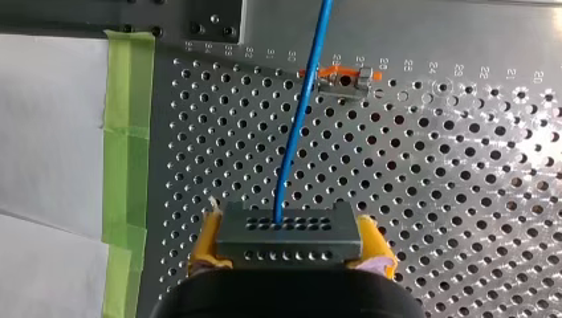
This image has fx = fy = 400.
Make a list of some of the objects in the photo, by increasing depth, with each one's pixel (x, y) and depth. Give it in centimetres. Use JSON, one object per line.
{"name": "green tape", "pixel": [129, 94], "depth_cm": 39.7}
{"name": "white paper sheet", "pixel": [52, 90], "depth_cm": 41.8}
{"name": "white paper sheet", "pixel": [47, 272], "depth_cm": 45.7}

